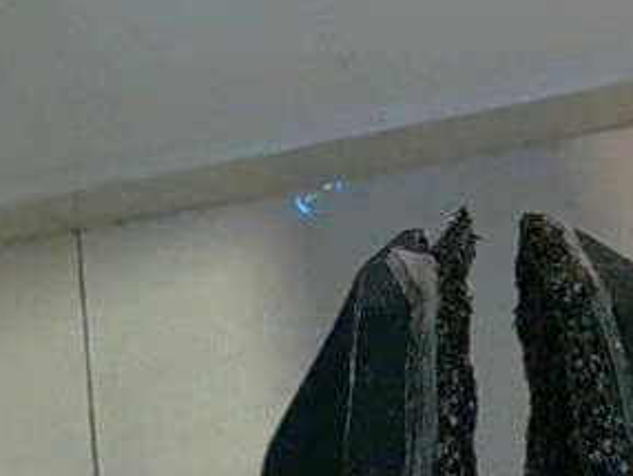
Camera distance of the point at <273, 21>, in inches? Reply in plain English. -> Measured from the camera, the point at <273, 21> is 19.0 inches away.
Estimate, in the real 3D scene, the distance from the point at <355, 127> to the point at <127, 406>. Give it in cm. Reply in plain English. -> The point at <355, 127> and the point at <127, 406> are 28.1 centimetres apart.
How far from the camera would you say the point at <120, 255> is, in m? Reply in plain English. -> Relative to the camera, the point at <120, 255> sits at a depth of 0.759 metres.
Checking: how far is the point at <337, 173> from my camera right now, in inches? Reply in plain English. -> The range from the camera to the point at <337, 173> is 28.4 inches.
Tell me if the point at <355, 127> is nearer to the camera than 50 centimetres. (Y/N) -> N
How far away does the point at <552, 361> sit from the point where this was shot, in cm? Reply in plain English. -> The distance between the lens and the point at <552, 361> is 8.6 centimetres.
